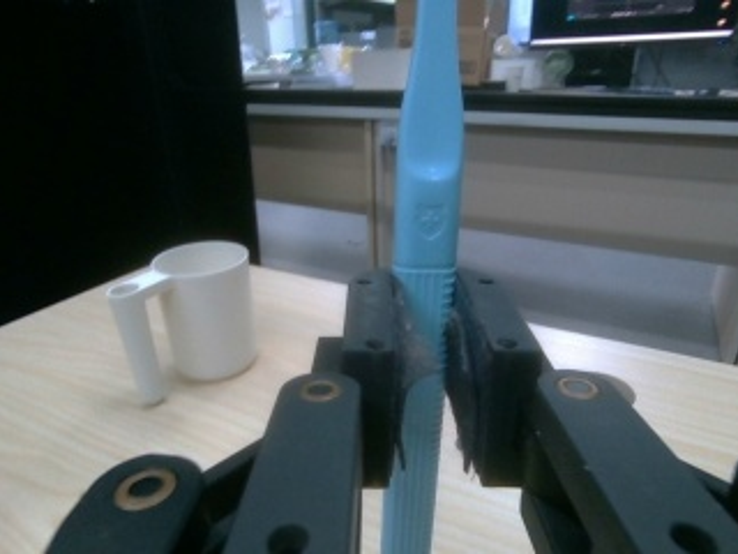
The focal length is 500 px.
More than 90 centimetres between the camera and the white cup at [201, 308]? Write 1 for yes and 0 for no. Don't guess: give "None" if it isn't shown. 0
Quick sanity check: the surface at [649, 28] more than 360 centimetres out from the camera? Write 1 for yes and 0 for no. 0
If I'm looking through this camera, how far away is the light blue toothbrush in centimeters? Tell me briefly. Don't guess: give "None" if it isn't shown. It's roughly 8 centimetres from the lens.
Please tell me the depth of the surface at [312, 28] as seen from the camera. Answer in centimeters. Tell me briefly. Looks like 309 centimetres.
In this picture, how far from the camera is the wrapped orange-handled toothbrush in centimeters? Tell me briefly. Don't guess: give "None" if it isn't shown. None
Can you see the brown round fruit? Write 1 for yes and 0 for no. 0
